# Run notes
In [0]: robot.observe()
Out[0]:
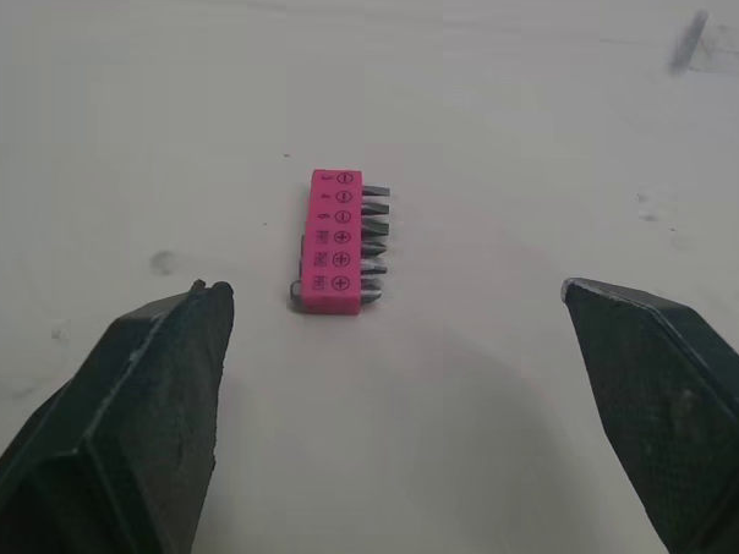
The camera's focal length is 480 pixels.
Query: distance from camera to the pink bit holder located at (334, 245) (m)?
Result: Roughly 0.136 metres.
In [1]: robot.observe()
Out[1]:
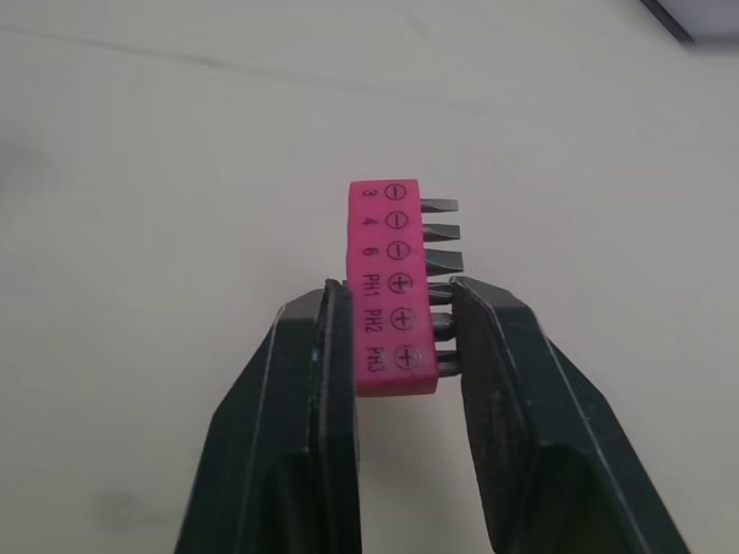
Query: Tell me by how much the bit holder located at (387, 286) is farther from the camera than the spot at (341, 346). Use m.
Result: Around 0.026 metres, I think.
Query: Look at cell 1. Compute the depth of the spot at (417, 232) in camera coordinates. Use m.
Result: Estimated at 0.103 metres.
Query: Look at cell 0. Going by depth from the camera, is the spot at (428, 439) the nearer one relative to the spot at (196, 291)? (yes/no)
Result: No
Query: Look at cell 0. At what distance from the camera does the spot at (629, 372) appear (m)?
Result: 0.075 metres from the camera.
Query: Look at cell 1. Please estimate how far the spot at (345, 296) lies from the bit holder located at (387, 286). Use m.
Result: That's roughly 0.013 metres.
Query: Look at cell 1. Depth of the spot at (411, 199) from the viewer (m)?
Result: It's roughly 0.107 metres from the lens.
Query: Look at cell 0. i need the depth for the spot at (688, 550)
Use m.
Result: 0.063 metres.
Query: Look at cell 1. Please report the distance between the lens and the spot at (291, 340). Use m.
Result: Maybe 0.069 metres.
